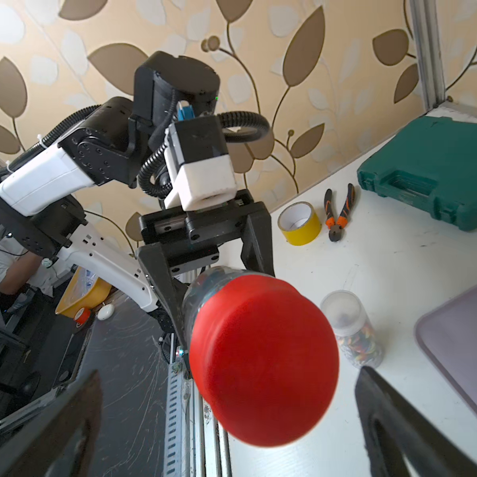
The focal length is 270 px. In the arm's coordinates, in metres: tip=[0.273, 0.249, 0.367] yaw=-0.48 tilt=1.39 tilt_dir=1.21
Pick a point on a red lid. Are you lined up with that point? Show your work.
Red lid: at (263, 367)
Going straight down, the gripper lands at: (240, 398)
Error right in the image ≈ 0.011 m
Error up in the image ≈ 0.008 m
Image right, in the arm's axes = (cos(yaw), sin(yaw)) = (cos(-0.48), sin(-0.48)) = (0.887, -0.462)
Image up, in the arm's axes = (-sin(yaw), cos(yaw)) = (0.462, 0.887)
Move = error right · image right + error up · image up = 0.011 · (0.887, -0.462) + 0.008 · (0.462, 0.887) = (0.013, 0.002) m
Target = tip + move = (0.273, 0.249) + (0.013, 0.002) = (0.286, 0.251) m
Length of the move = √(0.013² + 0.002²) = 0.013 m
Lined up (within 0.02 m)? 0.013 < 0.02, so yes
